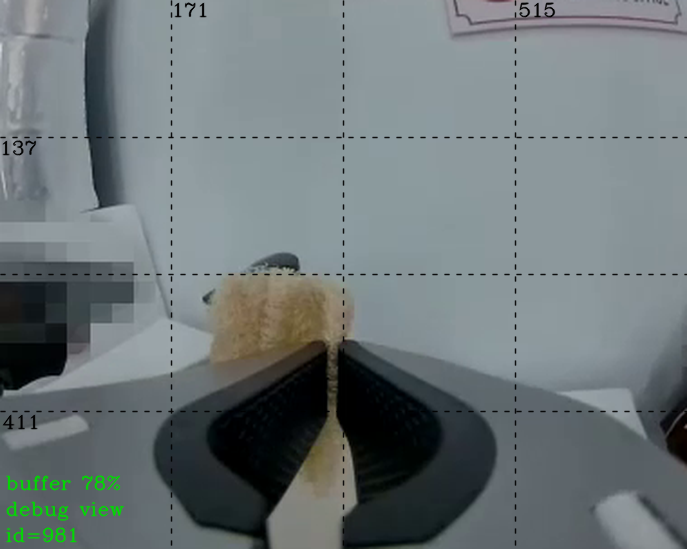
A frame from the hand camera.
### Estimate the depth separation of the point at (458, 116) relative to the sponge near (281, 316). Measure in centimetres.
The depth of the point at (458, 116) minus the depth of the sponge near (281, 316) comes out to 9.5cm.

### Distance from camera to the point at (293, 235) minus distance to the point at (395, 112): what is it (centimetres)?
The range offset of the point at (293, 235) beyond the point at (395, 112) is 10.0cm.

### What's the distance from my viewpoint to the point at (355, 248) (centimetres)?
Along the camera's viewing axis, the point at (355, 248) is 30.8cm out.

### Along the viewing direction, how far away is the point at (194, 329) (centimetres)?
The photo places the point at (194, 329) at a depth of 46.1cm.

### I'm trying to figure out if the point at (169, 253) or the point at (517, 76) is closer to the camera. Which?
Of the point at (169, 253) and the point at (517, 76), the one in front from the camera's view is the point at (517, 76).

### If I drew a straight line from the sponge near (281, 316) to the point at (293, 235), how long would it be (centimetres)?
Straight-line distance, the sponge near (281, 316) to the point at (293, 235): 22.7cm.

